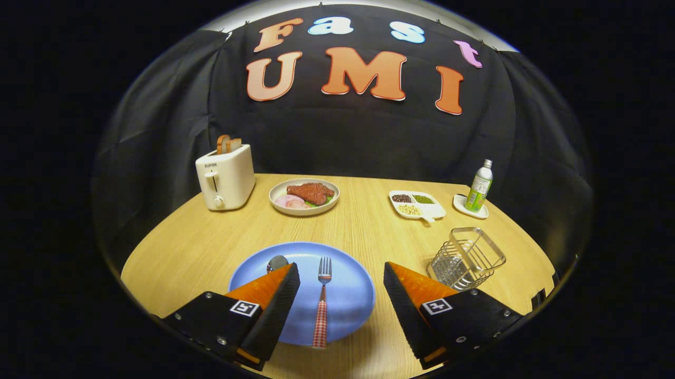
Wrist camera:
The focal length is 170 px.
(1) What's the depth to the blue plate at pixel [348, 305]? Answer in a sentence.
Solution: In camera coordinates, the blue plate at pixel [348, 305] has a depth of 0.193 m.
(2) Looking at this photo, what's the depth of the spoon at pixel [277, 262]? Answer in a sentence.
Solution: The spoon at pixel [277, 262] is at a depth of 0.249 m.
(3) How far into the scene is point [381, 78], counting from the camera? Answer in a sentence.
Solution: The distance between the camera and point [381, 78] comes out to 0.535 m.
